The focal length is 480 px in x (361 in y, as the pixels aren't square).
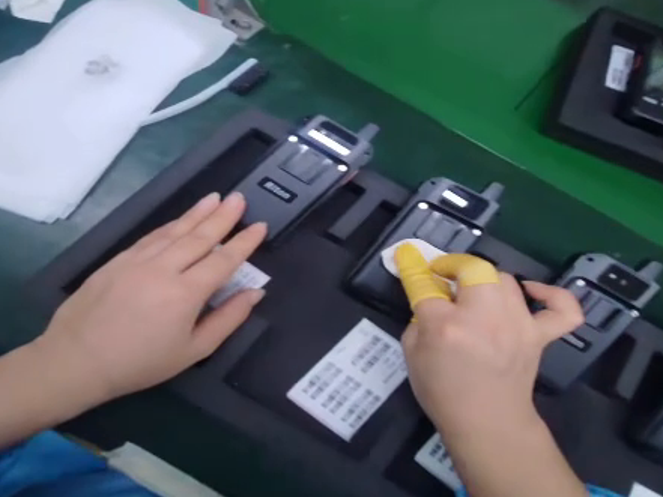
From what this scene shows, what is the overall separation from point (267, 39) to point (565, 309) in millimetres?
346

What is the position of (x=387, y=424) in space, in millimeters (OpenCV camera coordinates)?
(34, 137, 323)

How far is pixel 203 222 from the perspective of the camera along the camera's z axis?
0.980 ft

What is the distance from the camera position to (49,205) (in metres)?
0.324

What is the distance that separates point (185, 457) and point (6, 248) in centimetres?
19.9

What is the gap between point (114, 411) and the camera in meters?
0.309

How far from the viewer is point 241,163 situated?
0.328 metres

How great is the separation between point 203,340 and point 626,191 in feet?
1.258

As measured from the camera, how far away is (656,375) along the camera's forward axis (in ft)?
1.208

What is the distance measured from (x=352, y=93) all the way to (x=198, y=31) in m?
0.142

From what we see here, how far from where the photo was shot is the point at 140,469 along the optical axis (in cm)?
31.5

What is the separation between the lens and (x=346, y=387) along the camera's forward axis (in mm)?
335

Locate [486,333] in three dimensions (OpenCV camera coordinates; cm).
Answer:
(7.8, 5.4, 25.7)

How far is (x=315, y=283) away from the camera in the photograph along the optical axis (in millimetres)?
344

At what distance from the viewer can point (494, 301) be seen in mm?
264

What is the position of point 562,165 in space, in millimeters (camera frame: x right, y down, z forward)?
(203, -99, 417)
